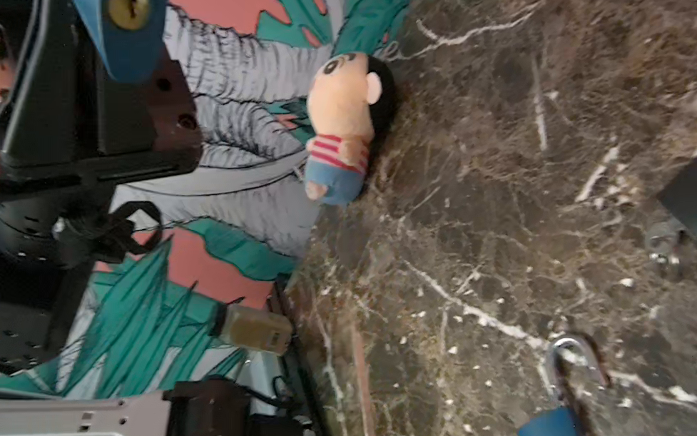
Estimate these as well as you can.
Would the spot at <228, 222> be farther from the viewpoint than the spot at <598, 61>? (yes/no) yes
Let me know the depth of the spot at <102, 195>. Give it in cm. approx. 22cm
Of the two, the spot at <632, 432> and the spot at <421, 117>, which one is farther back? the spot at <421, 117>
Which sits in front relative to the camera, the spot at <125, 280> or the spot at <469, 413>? the spot at <469, 413>
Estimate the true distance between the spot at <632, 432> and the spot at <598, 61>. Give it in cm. approx. 22cm
